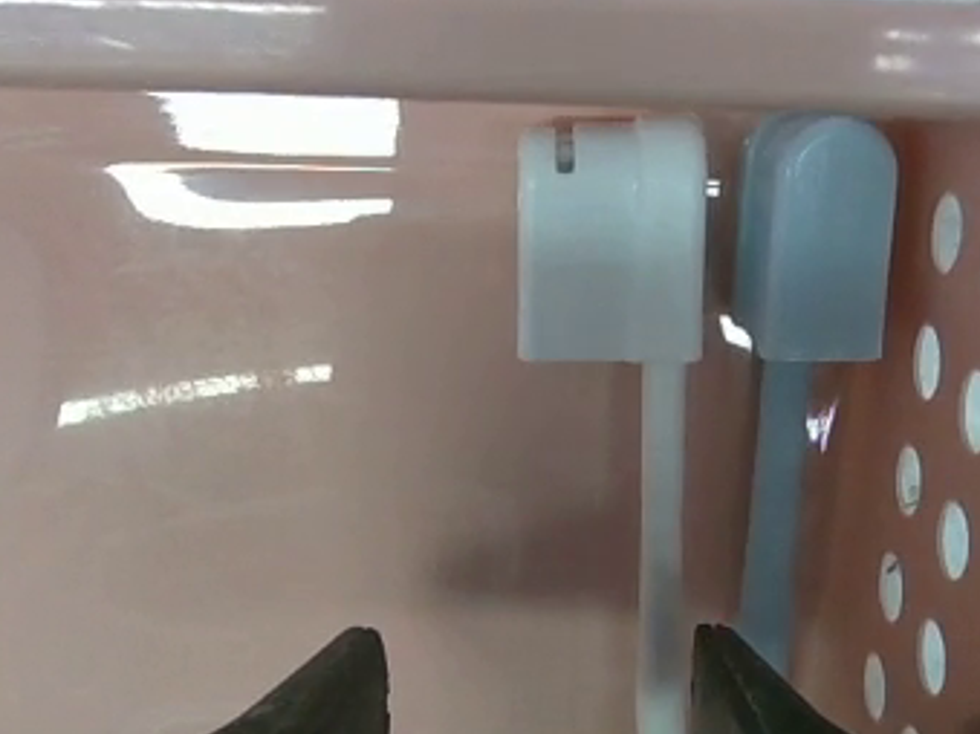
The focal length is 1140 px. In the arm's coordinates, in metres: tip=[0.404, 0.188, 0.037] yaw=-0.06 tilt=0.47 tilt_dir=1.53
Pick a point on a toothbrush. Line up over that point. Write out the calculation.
Toothbrush: pixel (816, 221)
Where the gripper would land: (545, 594)
Offset right in the image ≈ 0.033 m
Offset up in the image ≈ 0.056 m
Image right, in the arm's axes = (cos(yaw), sin(yaw)) = (cos(-0.06), sin(-0.06)) = (0.998, -0.060)
Image up, in the arm's axes = (-sin(yaw), cos(yaw)) = (0.060, 0.998)
Move = offset right * image right + offset up * image up = 0.033 * (0.998, -0.060) + 0.056 * (0.060, 0.998) = (0.036, 0.054) m
New position = tip + move = (0.404, 0.188) + (0.036, 0.054) = (0.440, 0.242) m
Distance to move = sqrt(0.036^2 + 0.054^2) = 0.065 m
Lined up already (within 0.02 m)? 0.065 >= 0.02, so no
